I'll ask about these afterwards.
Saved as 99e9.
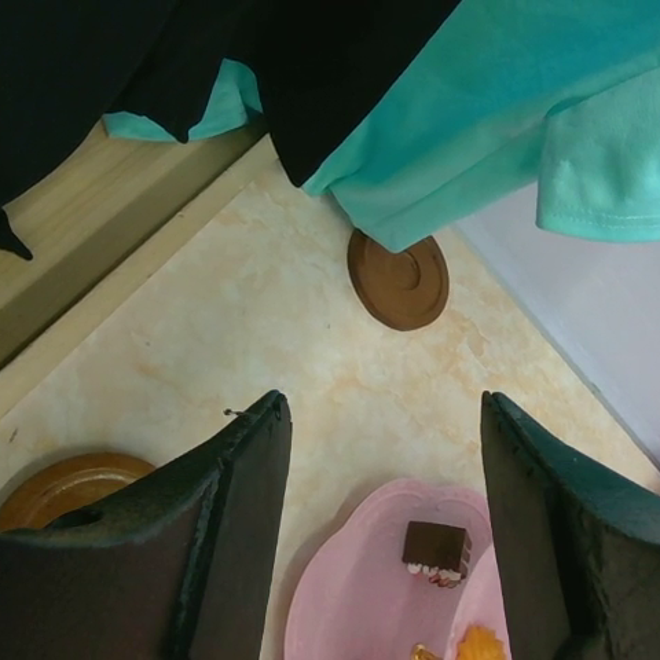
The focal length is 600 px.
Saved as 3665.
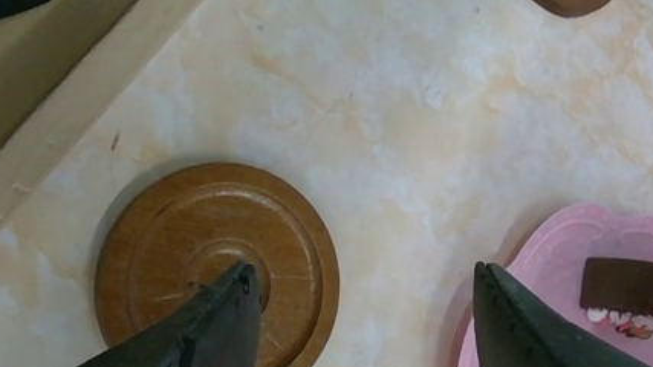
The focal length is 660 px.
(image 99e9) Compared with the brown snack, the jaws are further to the left in the image.
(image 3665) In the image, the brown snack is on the right.
